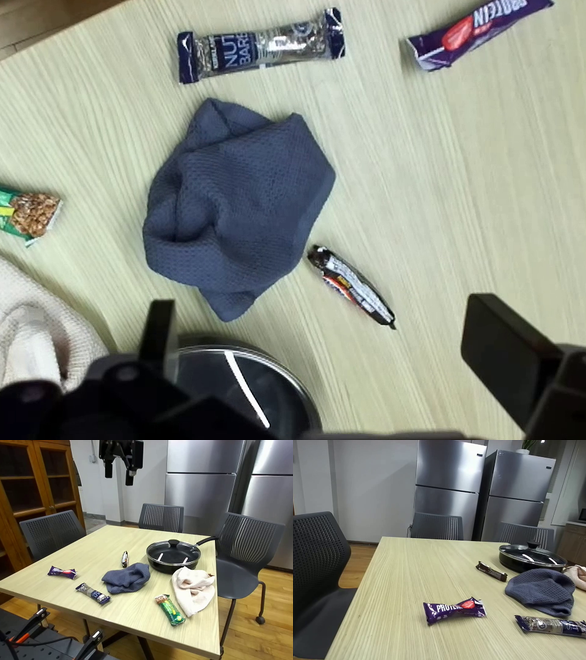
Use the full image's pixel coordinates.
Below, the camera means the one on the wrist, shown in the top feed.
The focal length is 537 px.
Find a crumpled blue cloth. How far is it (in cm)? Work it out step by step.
Position in the image: (244, 199)
Edge pixels: (184, 284), (293, 113)
Size in the image = sqrt((293 - 184)^2 + (284 - 113)^2) = 203 px
Real size ≈ 20.0 cm
Distance from the camera = focal length * real size / size in the image = 537 * 20.0 / 203 = 52.9 cm
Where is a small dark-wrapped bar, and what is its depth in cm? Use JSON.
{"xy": [353, 288], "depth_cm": 59.9}
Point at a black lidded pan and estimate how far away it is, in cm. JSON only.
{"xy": [238, 388], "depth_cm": 63.7}
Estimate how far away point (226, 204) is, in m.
0.514
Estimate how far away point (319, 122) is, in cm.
55.9
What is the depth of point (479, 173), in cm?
61.5
